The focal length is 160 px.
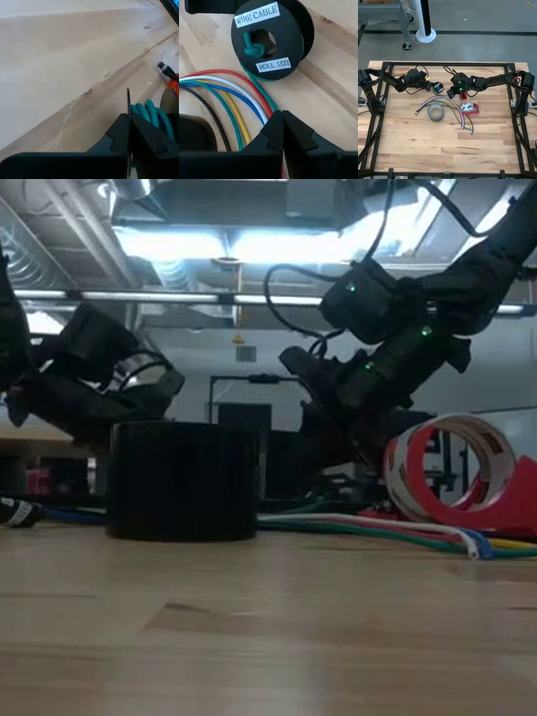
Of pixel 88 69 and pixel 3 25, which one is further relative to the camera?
pixel 88 69

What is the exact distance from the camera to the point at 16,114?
0.107 metres

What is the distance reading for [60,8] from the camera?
0.177 metres

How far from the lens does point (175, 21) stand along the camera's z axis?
0.463m

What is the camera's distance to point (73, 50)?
0.522 feet

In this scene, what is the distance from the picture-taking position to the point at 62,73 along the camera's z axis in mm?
140

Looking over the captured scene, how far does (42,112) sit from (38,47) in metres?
0.056

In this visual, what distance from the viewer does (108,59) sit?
185 millimetres

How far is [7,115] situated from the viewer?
10.4 centimetres

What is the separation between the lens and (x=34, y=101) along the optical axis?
0.117 m

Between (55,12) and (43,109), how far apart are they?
105 mm

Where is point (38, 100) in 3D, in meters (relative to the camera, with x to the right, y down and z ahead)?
(-0.036, 0.008, 0.118)

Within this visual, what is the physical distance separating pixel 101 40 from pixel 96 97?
0.079m

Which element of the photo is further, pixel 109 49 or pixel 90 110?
pixel 109 49

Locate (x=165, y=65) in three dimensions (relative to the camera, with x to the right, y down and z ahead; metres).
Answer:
(0.123, -0.038, 0.248)

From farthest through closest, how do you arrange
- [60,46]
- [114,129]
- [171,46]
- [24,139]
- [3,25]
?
[171,46], [60,46], [3,25], [24,139], [114,129]

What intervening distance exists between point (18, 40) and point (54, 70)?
3.4cm

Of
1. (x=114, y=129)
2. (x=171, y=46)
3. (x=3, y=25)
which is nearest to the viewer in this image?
(x=114, y=129)

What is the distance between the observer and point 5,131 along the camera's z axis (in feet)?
0.327

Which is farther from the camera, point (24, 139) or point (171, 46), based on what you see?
point (171, 46)

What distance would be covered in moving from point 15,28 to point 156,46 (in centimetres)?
23.8

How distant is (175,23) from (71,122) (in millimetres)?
483

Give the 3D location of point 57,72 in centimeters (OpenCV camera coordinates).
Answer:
(-2.6, -1.4, 13.8)
